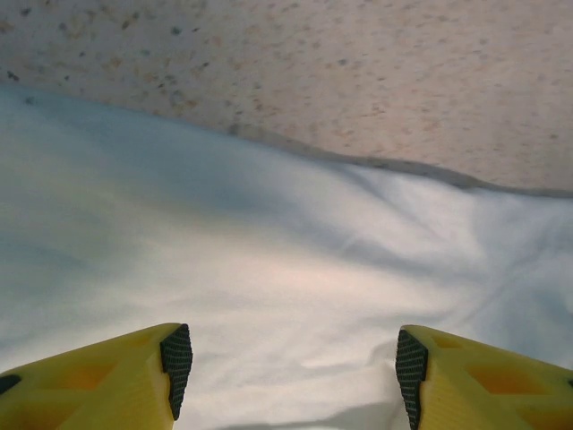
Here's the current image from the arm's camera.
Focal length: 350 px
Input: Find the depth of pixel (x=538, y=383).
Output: 6.2 cm.
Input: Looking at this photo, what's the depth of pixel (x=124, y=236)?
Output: 11.9 cm.
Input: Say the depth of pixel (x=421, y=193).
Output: 19.1 cm.
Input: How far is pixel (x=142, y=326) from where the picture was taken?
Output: 12.4 cm.
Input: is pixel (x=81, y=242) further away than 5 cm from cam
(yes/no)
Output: Yes.
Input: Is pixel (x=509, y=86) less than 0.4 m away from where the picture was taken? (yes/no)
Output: Yes.
